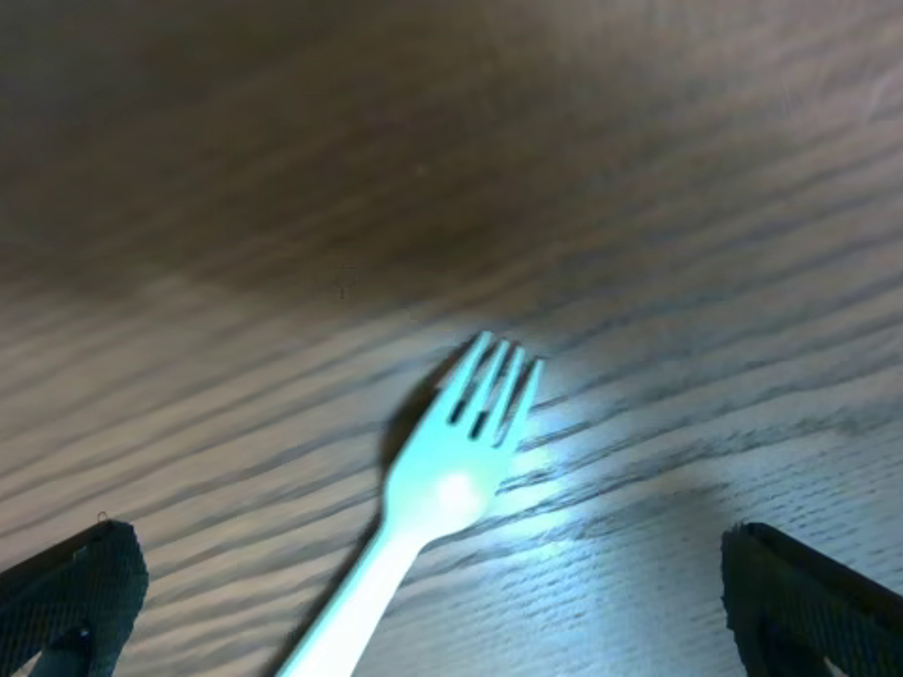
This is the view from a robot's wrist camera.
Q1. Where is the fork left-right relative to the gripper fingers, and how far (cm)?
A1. 0.9 right

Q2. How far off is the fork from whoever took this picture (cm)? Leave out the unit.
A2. 15.6

